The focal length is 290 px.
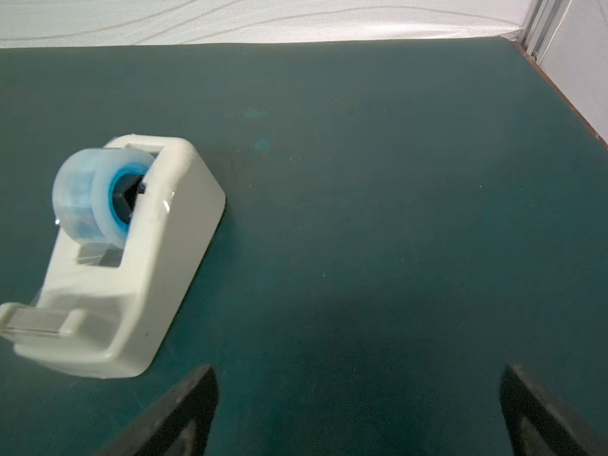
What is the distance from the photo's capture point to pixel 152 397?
0.17m

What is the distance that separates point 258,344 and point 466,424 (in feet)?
0.39

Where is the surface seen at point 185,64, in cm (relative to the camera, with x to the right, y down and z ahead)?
(-13.5, -18.1, 36.3)

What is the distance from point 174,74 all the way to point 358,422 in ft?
1.20

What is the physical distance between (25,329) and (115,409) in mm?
55

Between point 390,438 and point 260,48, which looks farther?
point 260,48

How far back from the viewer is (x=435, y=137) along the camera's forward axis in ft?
0.86

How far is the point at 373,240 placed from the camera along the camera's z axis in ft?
0.67

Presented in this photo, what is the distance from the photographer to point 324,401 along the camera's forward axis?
15.4 cm

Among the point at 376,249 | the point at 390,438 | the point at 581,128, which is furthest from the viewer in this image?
the point at 581,128

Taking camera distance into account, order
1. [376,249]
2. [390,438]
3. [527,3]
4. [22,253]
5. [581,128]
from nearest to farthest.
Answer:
1. [390,438]
2. [376,249]
3. [22,253]
4. [581,128]
5. [527,3]

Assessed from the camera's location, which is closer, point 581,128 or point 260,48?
point 581,128

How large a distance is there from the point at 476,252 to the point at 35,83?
1.515ft

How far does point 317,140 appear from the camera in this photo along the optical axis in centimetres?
26.9

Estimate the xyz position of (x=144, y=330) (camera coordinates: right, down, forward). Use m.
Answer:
(-0.079, 0.048, 0.164)

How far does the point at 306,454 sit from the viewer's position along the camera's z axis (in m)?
0.14

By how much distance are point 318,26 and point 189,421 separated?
409 mm

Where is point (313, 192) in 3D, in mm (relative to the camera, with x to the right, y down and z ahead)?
(10, -27, 234)

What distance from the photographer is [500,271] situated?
0.599 feet

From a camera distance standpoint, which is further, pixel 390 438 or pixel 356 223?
pixel 356 223

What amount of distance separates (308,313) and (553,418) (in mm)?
131

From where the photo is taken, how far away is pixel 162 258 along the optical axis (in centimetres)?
17.0

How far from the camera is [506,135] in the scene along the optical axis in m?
0.26
